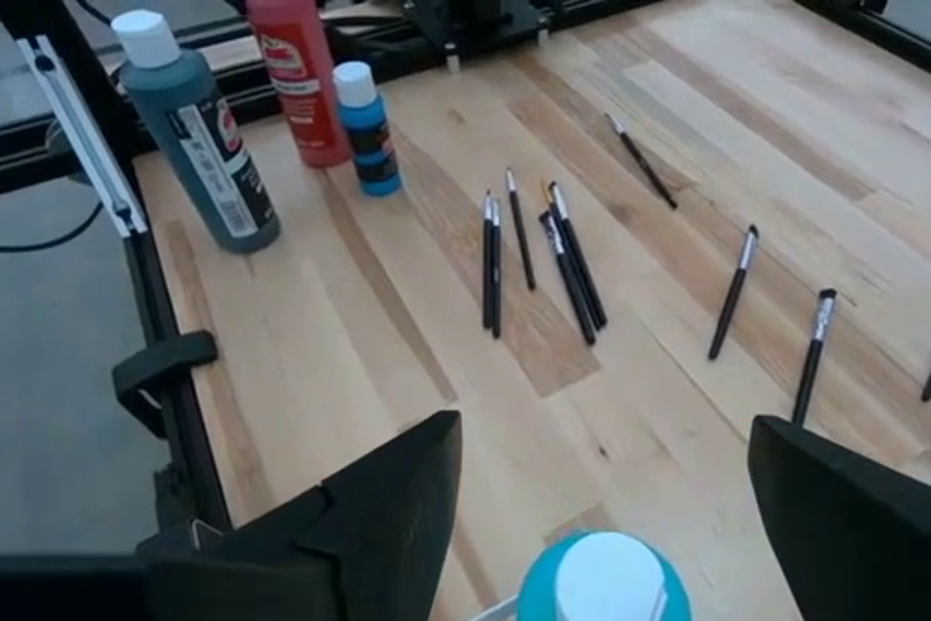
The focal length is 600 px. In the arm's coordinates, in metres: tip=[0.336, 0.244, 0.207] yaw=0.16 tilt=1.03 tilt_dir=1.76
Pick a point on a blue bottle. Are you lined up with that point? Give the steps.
Blue bottle: pixel (604, 592)
Going straight down, the gripper lands at: (602, 544)
Gap right in the picture ≈ 0.000 m
Gap up in the picture ≈ -0.012 m
Picture right, in the arm's axes = (cos(yaw), sin(yaw)) = (cos(0.16), sin(0.16)) = (0.987, 0.159)
Picture up, in the arm's axes = (-sin(yaw), cos(yaw)) = (-0.159, 0.987)
Move = gap right × picture right + gap up × picture up = 0.000 × (0.987, 0.159) + (-0.012) × (-0.159, 0.987) = (0.002, -0.012) m
Goal = tip + move = (0.336, 0.244) + (0.002, -0.012) = (0.338, 0.232) m
Length of the move = √(0.002² + (-0.012)²) = 0.012 m
Lined up (within 0.02 m)? 0.012 < 0.02, so yes
